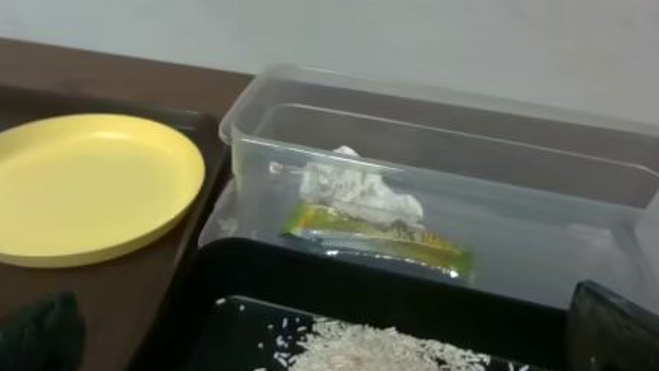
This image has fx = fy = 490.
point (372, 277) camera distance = 295 mm
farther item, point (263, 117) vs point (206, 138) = point (206, 138)
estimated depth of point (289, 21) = 566 mm
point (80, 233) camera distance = 335 mm
